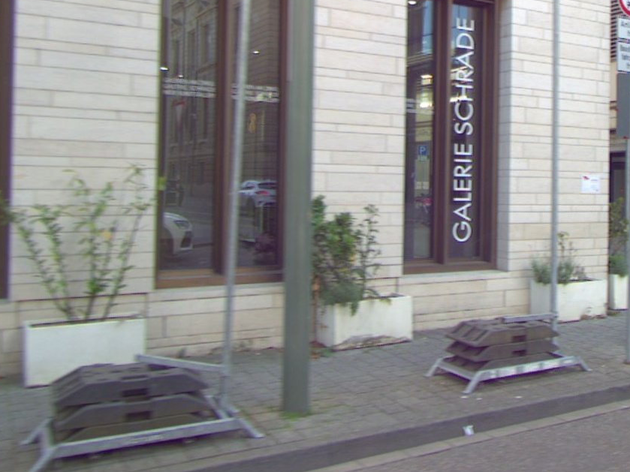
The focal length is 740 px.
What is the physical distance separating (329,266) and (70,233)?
2.21 m

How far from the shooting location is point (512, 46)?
7.81 metres

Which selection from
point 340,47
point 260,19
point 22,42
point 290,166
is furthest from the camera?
point 260,19

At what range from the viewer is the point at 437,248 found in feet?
26.1

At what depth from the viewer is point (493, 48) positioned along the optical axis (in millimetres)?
7932

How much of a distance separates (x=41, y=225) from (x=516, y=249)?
4741 millimetres

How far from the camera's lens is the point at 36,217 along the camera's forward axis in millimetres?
6047

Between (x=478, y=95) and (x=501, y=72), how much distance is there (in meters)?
0.38

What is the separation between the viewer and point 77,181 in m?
6.25

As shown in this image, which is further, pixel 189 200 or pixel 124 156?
pixel 189 200

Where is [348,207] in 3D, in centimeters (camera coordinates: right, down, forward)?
(34, -27, 721)

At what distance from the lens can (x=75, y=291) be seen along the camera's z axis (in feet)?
20.6

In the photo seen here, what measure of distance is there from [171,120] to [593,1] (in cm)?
1280

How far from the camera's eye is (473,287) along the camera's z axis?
7.80m

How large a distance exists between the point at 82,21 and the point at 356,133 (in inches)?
101

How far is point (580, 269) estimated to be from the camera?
8.38 m

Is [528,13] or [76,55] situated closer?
[76,55]

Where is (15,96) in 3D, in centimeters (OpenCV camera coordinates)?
(-225, -104, 598)

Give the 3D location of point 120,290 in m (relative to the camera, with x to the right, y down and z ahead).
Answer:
(-1.56, 0.41, 6.44)

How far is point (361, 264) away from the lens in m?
7.16

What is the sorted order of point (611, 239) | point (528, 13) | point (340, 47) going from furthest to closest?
point (611, 239) > point (528, 13) > point (340, 47)

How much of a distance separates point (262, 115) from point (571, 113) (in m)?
10.0
